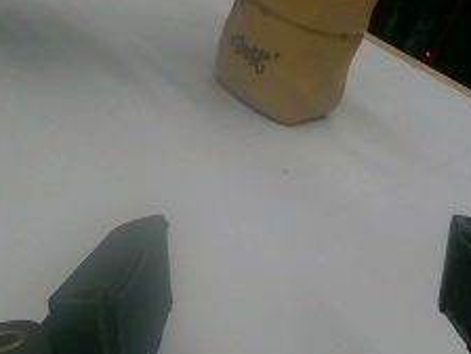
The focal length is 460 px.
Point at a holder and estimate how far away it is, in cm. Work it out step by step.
Pixel: (295, 53)
Edges: (229, 17), (349, 61)
Size in the image = sqrt((349 - 229)^2 + (61 - 17)^2) = 128 px
Physical size: about 7.6 cm
Distance = focal length * physical size / size in the image = 460 * 7.6 / 128 = 27.3 cm
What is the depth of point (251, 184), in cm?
22.2
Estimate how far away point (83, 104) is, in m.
0.237
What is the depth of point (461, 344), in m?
0.178
